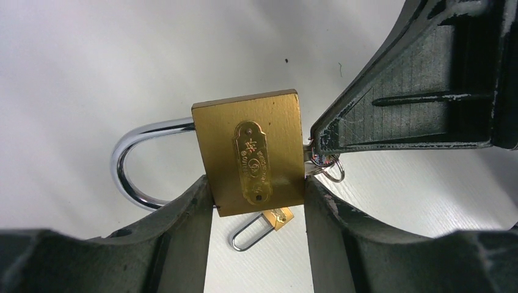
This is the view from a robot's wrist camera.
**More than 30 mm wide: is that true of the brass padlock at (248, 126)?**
yep

